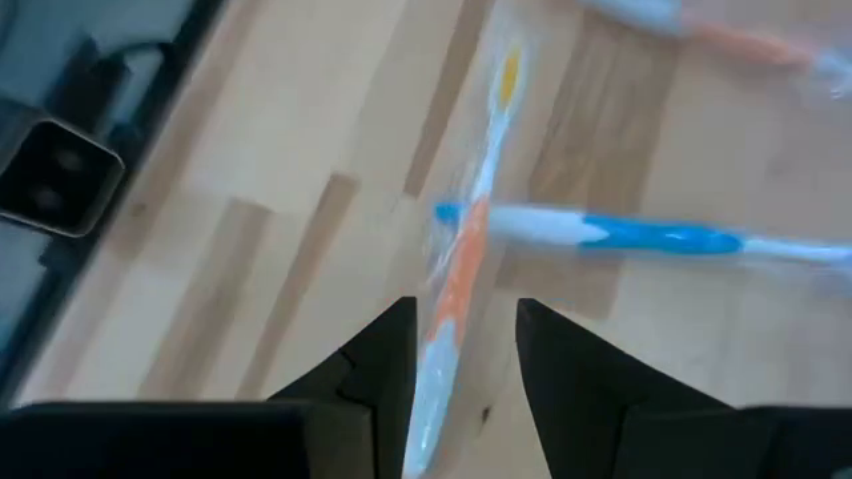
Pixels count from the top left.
The toothbrush at 439,358: how do the jaws need to move on all three axes to get there? I need it in centimeters. Format: JSON Positive means right and down and forward.
=> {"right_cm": -0.4, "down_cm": 5.1, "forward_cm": 5.2}
